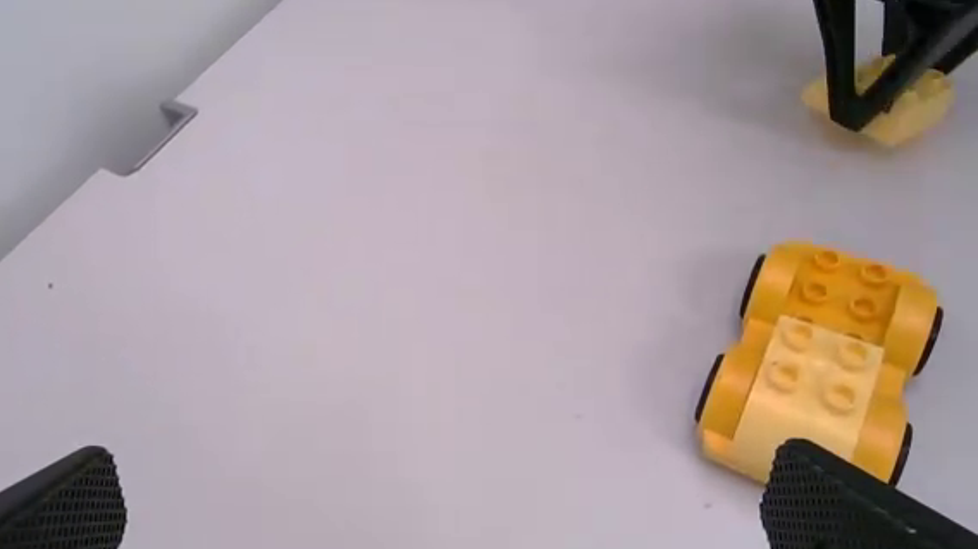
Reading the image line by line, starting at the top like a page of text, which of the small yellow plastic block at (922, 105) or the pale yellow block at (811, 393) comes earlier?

the small yellow plastic block

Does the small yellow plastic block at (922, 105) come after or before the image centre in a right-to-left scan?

before

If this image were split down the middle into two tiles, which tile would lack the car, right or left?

left

